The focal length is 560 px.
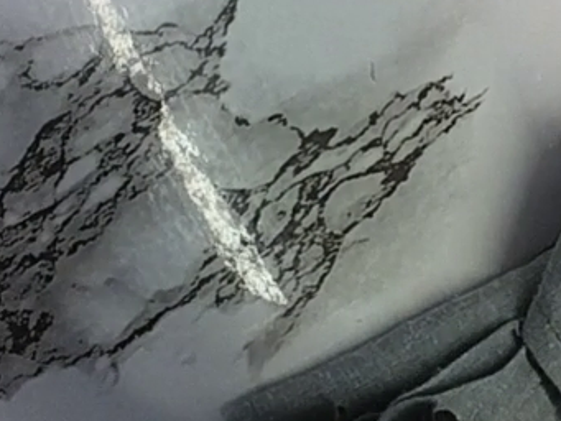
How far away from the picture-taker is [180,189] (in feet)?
0.325

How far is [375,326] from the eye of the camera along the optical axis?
11.4cm

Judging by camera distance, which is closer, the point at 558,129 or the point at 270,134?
the point at 270,134

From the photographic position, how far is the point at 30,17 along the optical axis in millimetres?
87

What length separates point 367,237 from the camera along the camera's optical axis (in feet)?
0.364

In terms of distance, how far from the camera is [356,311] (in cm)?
11.2

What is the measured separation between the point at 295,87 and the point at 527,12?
62mm

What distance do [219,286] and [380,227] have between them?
1.36 inches

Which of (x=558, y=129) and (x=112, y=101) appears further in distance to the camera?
(x=558, y=129)

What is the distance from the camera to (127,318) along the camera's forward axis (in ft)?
0.325

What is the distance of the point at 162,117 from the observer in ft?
0.316

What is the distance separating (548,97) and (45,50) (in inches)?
4.37

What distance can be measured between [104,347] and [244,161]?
0.043m

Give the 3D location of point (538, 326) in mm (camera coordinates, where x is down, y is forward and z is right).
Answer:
(27, 111, 56)

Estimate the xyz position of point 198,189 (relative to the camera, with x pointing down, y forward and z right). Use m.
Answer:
(-0.004, 0.100, -0.015)

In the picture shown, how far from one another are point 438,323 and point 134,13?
87 millimetres

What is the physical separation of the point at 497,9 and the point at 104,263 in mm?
99

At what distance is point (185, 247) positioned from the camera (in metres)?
0.100

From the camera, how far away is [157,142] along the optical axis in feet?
0.317

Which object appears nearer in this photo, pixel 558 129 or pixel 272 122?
pixel 272 122

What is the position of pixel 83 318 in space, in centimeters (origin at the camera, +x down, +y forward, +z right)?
(2.0, 9.7, -3.6)
